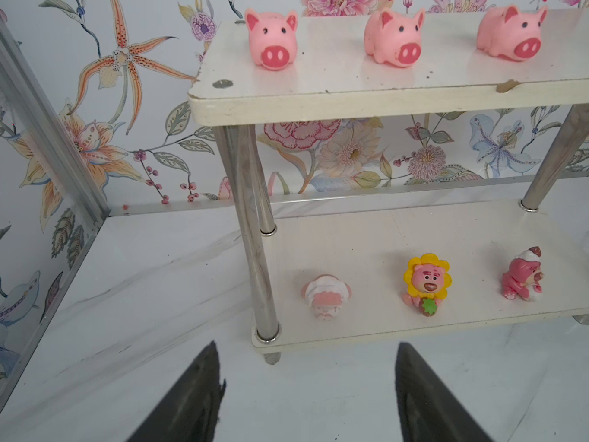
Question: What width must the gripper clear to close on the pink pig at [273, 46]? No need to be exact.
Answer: roughly 3 cm

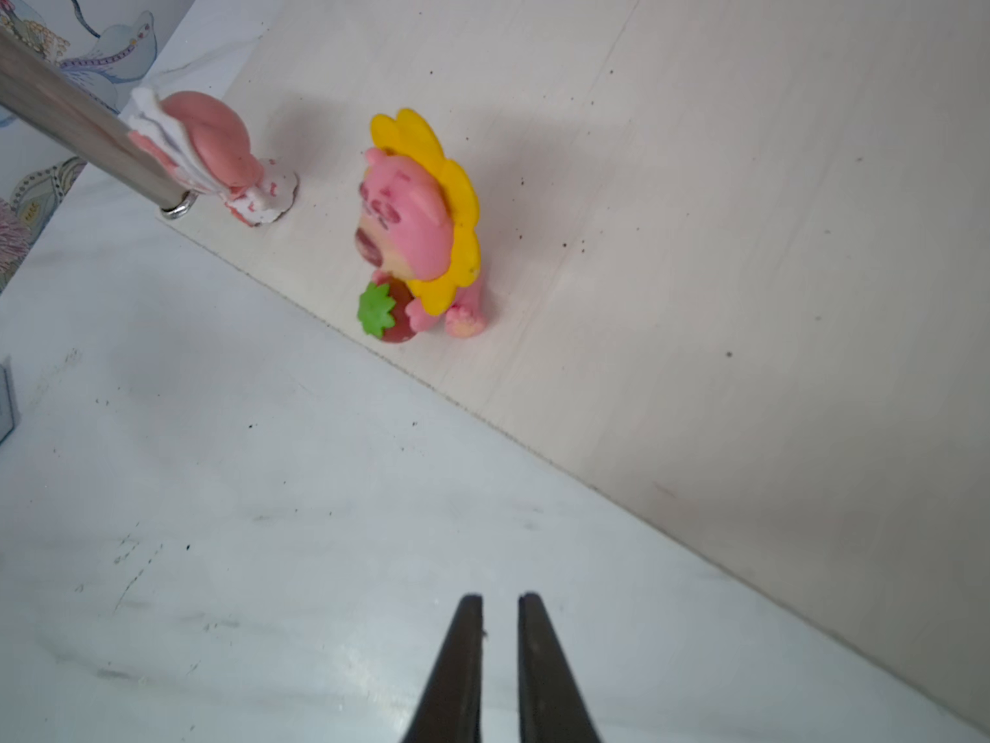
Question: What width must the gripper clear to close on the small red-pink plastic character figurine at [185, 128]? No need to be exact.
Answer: roughly 4 cm

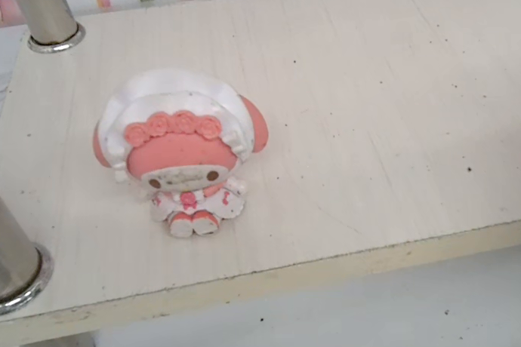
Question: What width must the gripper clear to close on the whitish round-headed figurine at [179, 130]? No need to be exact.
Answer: roughly 4 cm

